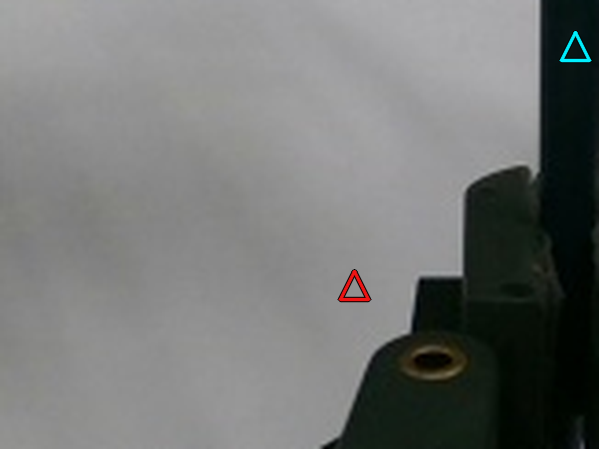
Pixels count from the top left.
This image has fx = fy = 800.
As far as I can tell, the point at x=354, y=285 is 22.4 centimetres from the camera.
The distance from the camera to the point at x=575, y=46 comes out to 6.6 centimetres.
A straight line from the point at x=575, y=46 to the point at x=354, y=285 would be 16.2 centimetres long.
